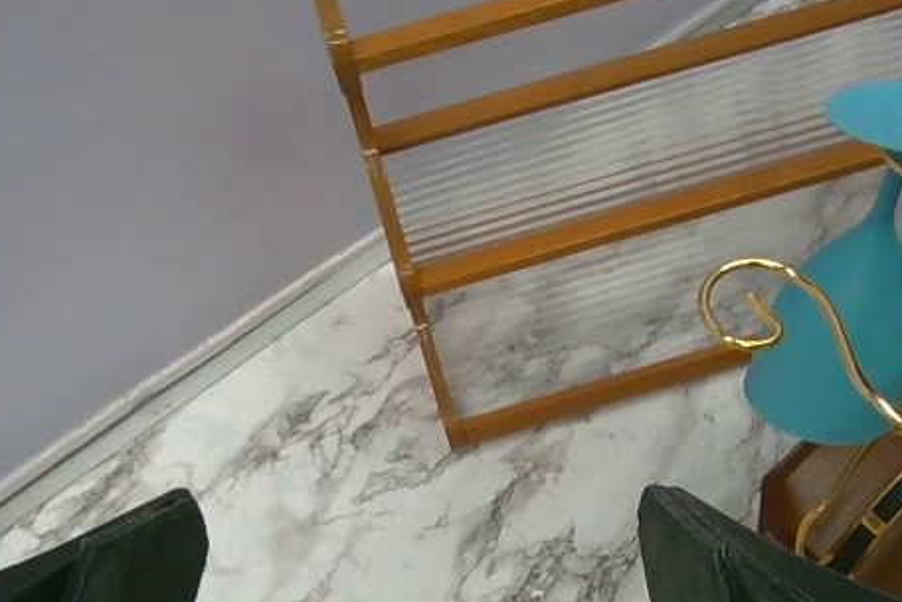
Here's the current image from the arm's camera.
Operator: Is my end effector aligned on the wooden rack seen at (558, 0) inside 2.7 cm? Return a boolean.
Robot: false
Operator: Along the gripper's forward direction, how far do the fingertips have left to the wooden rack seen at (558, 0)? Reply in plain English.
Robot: The forward offset of the wooden rack seen at (558, 0) from the gripper's fingertips along the gripper's pointing direction is 30.6 cm.
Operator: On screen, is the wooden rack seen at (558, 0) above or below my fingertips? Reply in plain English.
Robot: The wooden rack seen at (558, 0) appears above the fingertips in the image.
